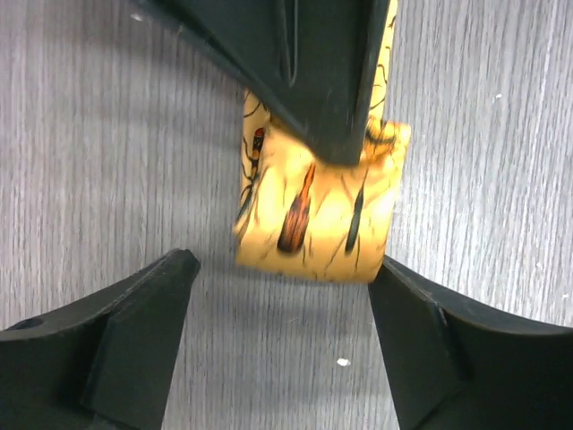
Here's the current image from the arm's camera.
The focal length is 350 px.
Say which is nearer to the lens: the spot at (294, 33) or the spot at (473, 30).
The spot at (294, 33).
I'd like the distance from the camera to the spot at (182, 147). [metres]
0.149 m.
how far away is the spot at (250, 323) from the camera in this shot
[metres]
0.154 m.
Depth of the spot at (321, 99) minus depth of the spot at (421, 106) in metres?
-0.047 m.
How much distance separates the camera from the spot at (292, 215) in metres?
0.116 m.
